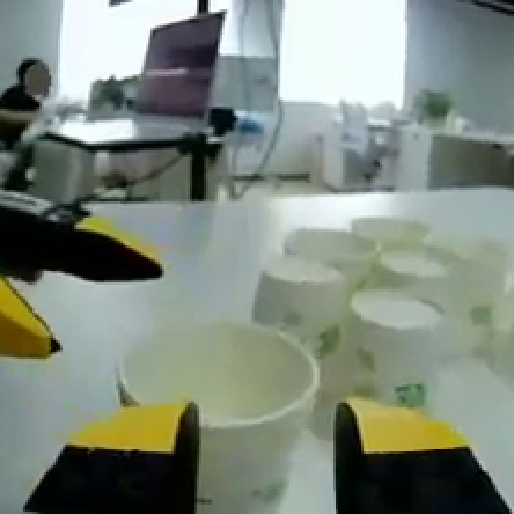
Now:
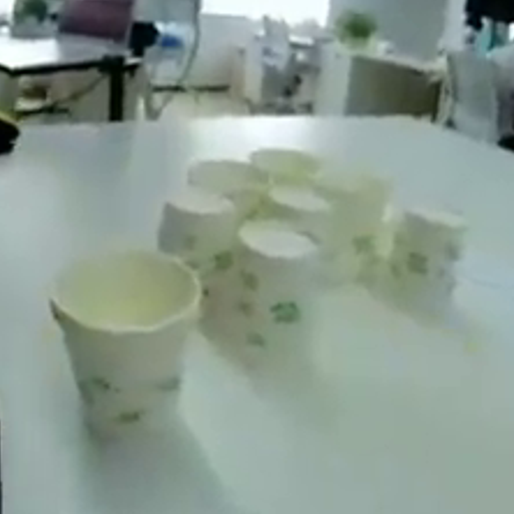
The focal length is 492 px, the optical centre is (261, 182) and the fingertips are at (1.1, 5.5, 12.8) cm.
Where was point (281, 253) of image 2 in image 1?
[401, 324]
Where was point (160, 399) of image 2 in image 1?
[258, 509]
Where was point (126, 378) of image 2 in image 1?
[217, 485]
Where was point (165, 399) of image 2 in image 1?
[263, 509]
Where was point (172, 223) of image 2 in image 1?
[270, 297]
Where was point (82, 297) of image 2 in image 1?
[162, 381]
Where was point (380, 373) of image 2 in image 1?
out of view
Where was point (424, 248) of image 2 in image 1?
out of view
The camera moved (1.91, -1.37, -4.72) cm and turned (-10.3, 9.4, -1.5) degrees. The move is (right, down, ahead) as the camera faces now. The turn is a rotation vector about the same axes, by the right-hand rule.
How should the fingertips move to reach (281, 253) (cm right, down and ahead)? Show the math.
In image 1: (401, 324)
Lens distortion: too large to triangulate
Depth by eye ≈ 28.7 cm
Right of the camera = (x - centre x) × depth / focal length = (281 - 261) × 28.7 / 492 = 1.2 cm
Down from the camera = (y - centre y) × depth / focal length = (253 - 182) × 28.7 / 492 = 4.1 cm
Offset = (right, down, depth) - fingertips = (1.2, 4.1, 28.7) - (1.1, 5.5, 12.8) = (0.1, -1.4, 15.9) cm
Is that point where the fingertips would close? no
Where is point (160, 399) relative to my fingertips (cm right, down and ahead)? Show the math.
In image 1: (258, 509)
Lens distortion: too large to triangulate
Depth by eye ≈ 22.4 cm
Right of the camera ≈ -5.0 cm
Down from the camera ≈ 10.8 cm
Offset = (right, down, depth) - fingertips = (-5.0, 10.8, 22.4) - (1.1, 5.5, 12.8) = (-6.1, 5.3, 9.6) cm
Is that point where the fingertips would close? no
